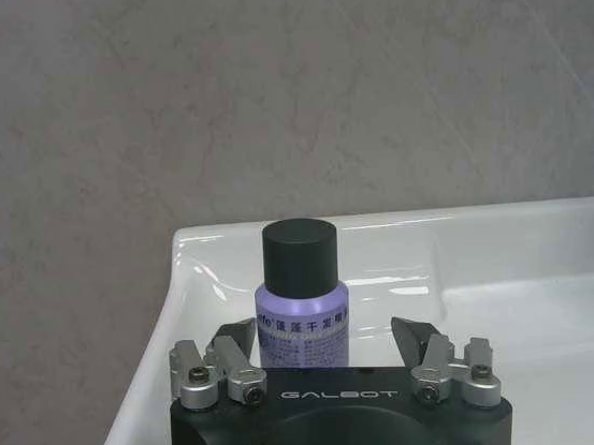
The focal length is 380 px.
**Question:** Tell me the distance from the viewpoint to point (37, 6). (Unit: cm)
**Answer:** About 22.6 cm from the camera.

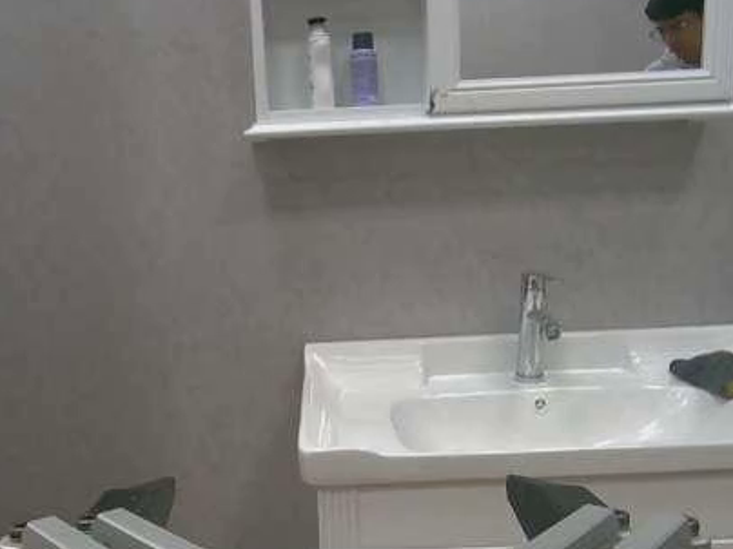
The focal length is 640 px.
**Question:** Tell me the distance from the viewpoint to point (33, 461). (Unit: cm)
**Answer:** About 111.7 cm from the camera.

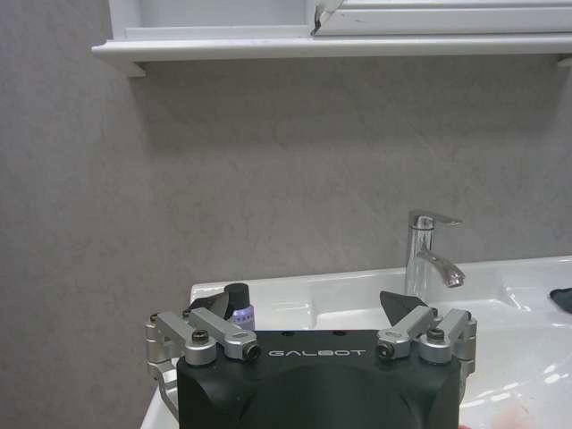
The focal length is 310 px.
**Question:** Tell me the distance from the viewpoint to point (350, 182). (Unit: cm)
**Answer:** About 56.8 cm from the camera.

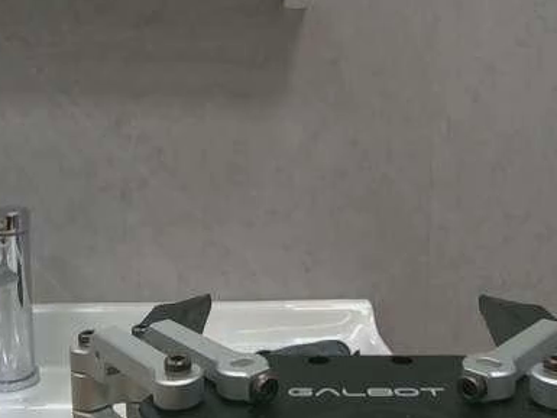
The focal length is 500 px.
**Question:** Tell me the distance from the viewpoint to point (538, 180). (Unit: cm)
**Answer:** About 64.7 cm from the camera.

